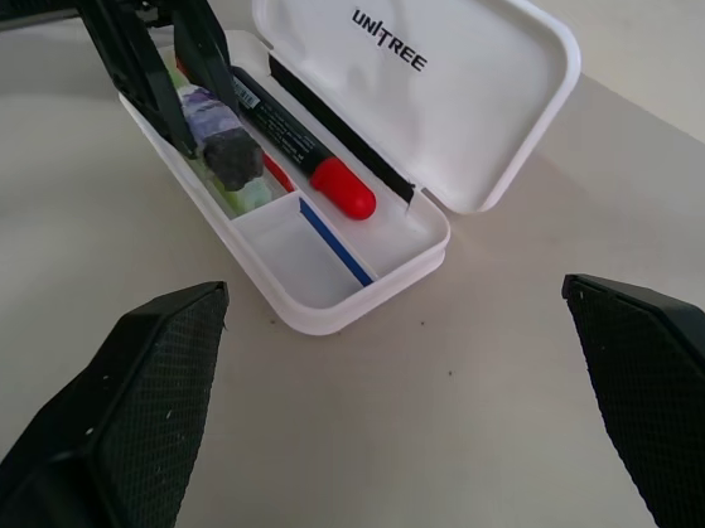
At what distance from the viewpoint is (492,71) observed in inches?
7.93

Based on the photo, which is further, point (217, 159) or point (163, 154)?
point (163, 154)

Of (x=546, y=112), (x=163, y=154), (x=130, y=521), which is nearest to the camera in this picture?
(x=130, y=521)

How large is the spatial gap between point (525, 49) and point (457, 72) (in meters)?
0.033

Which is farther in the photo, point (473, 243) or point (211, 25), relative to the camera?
point (473, 243)

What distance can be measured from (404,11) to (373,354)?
155 millimetres

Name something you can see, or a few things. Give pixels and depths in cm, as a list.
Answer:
- white pencil case (467,63): 20.9 cm
- red marker (283,139): 25.3 cm
- lime-green marker (249,197): 22.0 cm
- thin red-and-blue stick (333,241): 22.9 cm

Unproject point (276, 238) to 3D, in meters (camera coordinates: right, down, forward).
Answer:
(-0.035, -0.012, 0.234)

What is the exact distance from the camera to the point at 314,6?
0.871ft

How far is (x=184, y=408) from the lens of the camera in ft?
0.259

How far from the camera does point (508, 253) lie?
0.245 m

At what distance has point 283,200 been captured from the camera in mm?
226

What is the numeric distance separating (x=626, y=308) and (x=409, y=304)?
0.144m

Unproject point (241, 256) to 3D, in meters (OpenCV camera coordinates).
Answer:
(-0.048, -0.003, 0.217)

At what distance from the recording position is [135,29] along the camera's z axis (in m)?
0.181

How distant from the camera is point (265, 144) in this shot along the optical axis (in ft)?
0.869

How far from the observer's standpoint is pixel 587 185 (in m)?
0.278

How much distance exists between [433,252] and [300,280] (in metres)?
0.060
